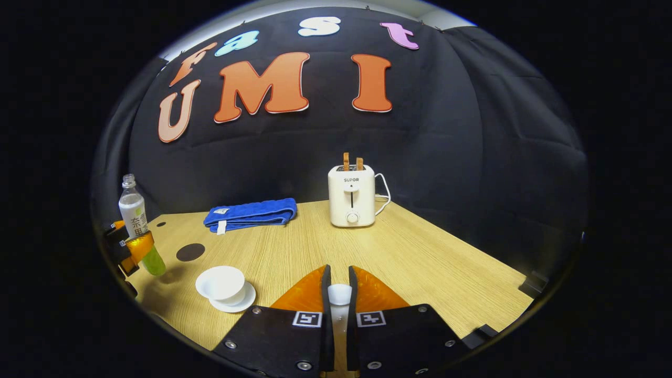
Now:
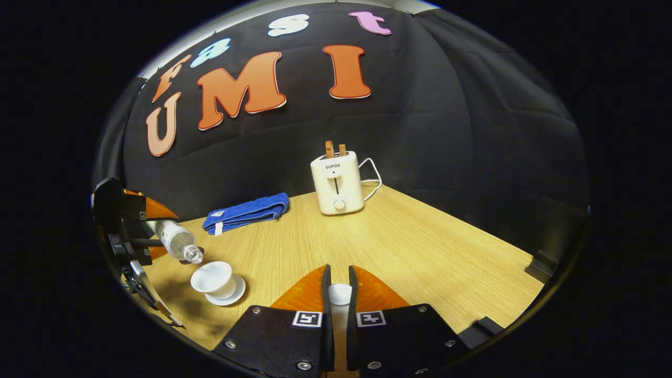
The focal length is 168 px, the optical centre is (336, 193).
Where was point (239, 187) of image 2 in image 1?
[247, 186]
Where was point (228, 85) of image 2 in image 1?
[251, 80]
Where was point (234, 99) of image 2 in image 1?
[255, 96]
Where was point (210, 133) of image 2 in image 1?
[225, 127]
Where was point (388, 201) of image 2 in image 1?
[397, 218]
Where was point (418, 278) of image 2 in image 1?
[428, 294]
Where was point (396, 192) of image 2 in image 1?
[403, 210]
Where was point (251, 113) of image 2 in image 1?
[271, 112]
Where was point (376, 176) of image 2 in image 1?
[385, 192]
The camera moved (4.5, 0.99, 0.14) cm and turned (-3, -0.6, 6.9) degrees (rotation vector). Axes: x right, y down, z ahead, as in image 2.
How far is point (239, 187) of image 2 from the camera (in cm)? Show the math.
In image 1: (247, 186)
Lens distortion: too large to triangulate
Estimated depth: about 63.7 cm
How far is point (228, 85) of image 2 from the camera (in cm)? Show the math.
In image 1: (251, 80)
Lens distortion: too large to triangulate
Estimated depth: about 43.4 cm
